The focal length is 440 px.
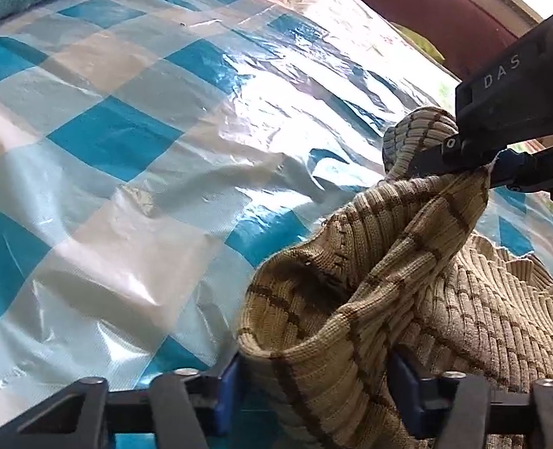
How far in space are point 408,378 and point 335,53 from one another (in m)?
0.45

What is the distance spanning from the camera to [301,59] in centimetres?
42.2

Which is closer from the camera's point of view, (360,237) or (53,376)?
(53,376)

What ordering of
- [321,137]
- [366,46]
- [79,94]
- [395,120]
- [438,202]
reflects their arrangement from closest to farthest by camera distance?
[438,202] < [79,94] < [321,137] < [395,120] < [366,46]

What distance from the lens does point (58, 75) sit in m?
0.23

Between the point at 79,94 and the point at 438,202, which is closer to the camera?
the point at 438,202

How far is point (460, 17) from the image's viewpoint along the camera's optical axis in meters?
1.83

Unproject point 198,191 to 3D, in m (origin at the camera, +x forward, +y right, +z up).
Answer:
(0.217, -0.039, 0.017)

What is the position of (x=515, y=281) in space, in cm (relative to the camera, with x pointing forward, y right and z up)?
(32.2, 19.9, -4.6)

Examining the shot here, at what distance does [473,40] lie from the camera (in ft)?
6.04

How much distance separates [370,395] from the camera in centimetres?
13.9

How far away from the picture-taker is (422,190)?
0.599ft

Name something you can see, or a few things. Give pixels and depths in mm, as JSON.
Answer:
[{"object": "blue-and-white checked plastic sheet", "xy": [84, 150], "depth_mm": 202}, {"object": "small tan ribbed sweater", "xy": [510, 313], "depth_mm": 245}]

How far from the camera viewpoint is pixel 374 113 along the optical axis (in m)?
0.42

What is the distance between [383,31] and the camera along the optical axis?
899 mm

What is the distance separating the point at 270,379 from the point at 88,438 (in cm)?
6.9

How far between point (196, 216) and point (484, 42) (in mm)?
2126

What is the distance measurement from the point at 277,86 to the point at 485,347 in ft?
0.80
